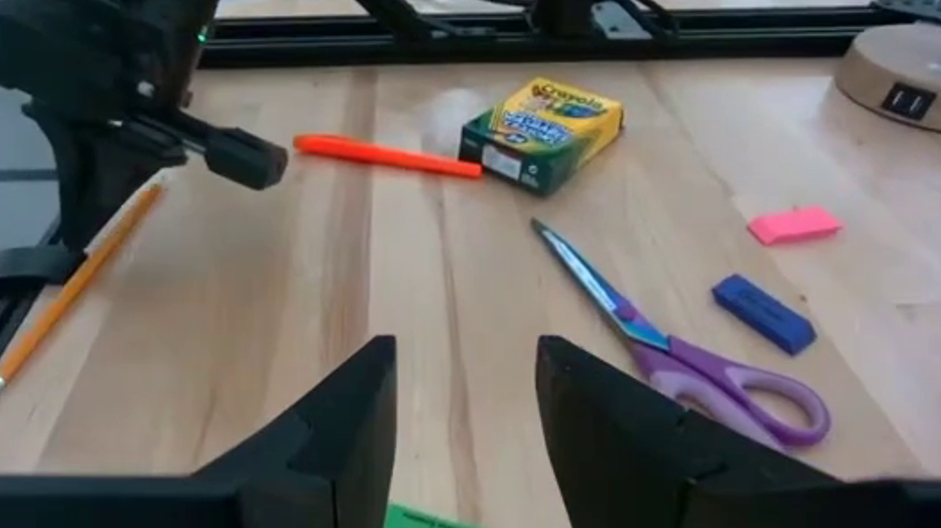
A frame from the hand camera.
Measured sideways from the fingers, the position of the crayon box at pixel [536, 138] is 7 cm to the right.
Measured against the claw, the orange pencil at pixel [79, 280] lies left.
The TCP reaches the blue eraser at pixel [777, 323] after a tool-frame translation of 17 cm to the right, 8 cm down and 16 cm forward.
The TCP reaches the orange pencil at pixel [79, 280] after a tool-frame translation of 19 cm to the left, 7 cm down and 20 cm forward.
